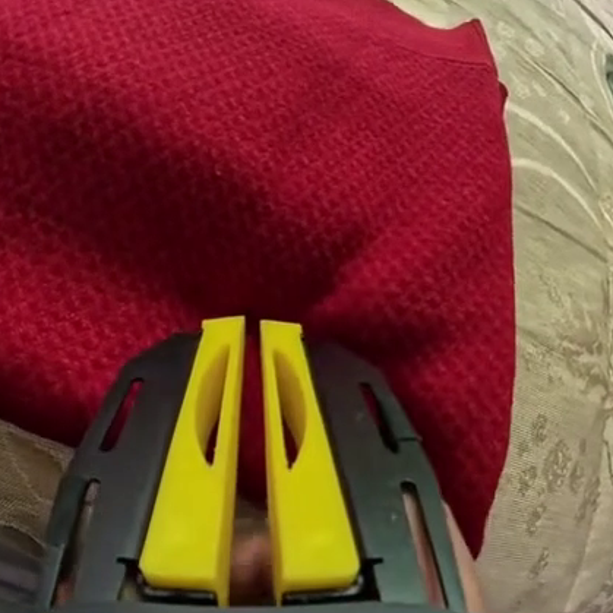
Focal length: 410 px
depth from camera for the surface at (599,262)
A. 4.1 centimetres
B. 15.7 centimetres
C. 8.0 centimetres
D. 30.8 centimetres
D
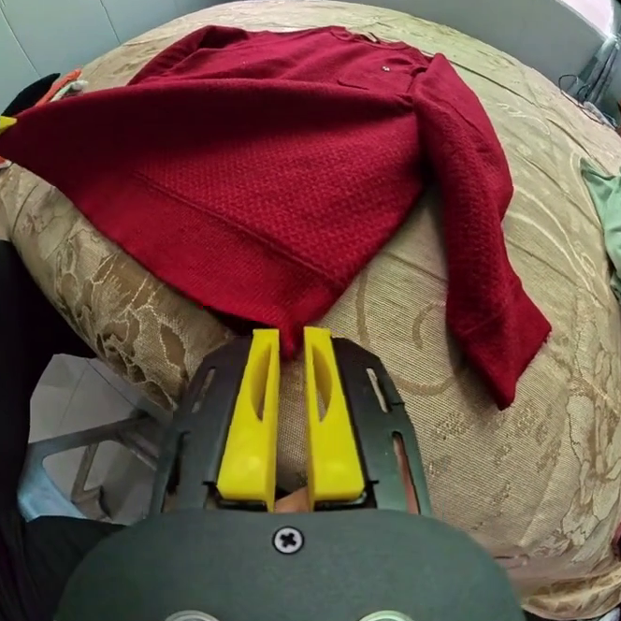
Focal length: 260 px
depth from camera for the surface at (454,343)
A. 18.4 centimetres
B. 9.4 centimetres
A
